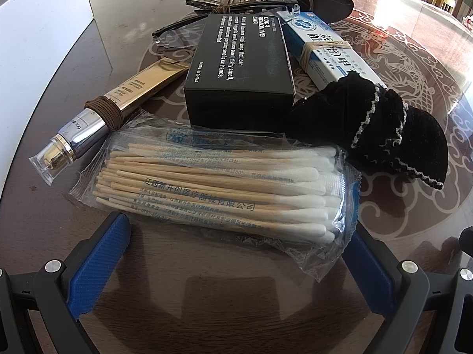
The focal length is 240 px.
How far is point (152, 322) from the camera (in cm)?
8.5
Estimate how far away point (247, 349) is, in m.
0.079
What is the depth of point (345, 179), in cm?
10.5
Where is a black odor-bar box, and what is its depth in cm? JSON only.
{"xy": [239, 79], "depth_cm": 12.5}
